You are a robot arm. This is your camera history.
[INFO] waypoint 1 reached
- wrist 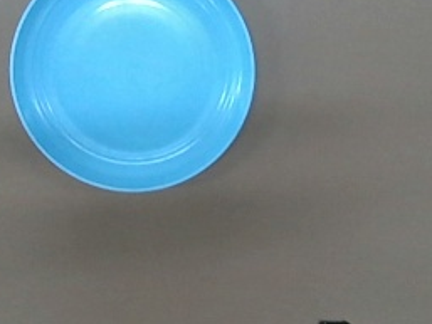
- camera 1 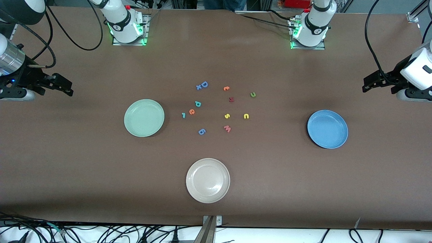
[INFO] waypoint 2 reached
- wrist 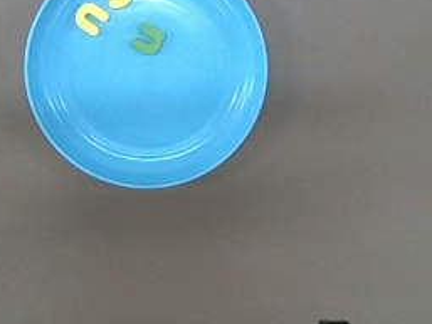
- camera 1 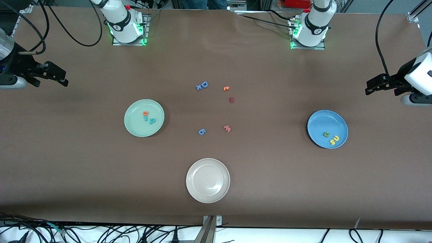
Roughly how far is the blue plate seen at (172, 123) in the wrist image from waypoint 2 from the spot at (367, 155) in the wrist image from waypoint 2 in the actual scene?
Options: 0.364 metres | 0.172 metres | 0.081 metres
0.172 metres
